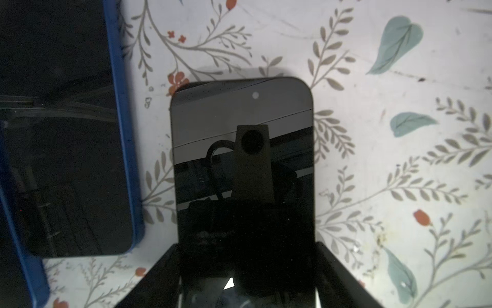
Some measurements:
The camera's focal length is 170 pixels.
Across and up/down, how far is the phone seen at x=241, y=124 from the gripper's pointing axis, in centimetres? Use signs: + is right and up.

[-0.2, 6.1]

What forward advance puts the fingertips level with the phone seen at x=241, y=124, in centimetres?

2.2

